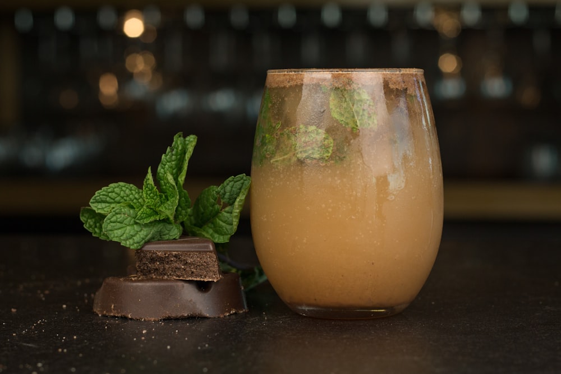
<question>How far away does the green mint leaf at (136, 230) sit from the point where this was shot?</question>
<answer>59.5 centimetres</answer>
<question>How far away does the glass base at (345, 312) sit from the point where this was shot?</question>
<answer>58.3 centimetres</answer>
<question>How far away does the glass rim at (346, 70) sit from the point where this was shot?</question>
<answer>56.9 centimetres</answer>
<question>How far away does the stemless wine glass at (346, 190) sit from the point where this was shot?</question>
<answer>56.5 centimetres</answer>
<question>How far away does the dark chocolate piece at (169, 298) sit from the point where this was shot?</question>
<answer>58.4 centimetres</answer>
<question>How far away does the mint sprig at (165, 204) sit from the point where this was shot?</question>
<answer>59.6 centimetres</answer>
